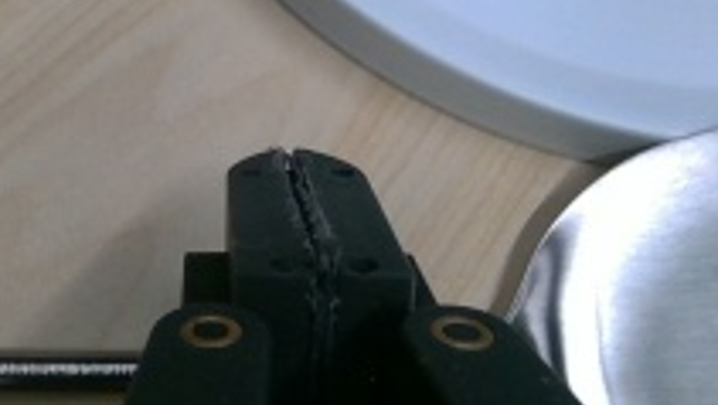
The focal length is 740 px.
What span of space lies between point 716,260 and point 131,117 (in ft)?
0.350

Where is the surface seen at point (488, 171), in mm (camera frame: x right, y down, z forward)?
(23, -6, 142)

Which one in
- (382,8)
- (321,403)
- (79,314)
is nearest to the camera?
(321,403)

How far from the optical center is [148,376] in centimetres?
6.3

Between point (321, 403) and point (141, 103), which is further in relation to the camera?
point (141, 103)

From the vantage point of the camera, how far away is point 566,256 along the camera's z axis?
134mm

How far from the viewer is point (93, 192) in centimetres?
12.2

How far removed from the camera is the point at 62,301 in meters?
0.115

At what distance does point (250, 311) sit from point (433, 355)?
0.018m

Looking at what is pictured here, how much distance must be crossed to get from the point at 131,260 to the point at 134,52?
1.60 inches

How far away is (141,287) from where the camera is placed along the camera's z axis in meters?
0.119

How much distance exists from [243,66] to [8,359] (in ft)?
0.224

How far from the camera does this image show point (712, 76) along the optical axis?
0.151 metres

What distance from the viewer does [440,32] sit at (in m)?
0.138

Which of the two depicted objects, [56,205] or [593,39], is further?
[593,39]

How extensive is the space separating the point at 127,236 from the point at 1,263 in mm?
21

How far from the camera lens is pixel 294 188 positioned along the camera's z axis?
0.304 ft

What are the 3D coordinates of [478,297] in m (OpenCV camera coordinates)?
(0.019, 0.016, 0.133)

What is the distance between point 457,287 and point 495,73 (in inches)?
1.52

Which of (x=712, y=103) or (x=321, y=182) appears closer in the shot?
(x=321, y=182)

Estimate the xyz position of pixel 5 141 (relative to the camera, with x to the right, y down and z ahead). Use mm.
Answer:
(-62, -11, 121)

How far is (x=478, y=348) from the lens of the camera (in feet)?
0.238

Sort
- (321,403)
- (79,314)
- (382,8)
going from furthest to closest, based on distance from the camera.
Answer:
(382,8) > (79,314) > (321,403)
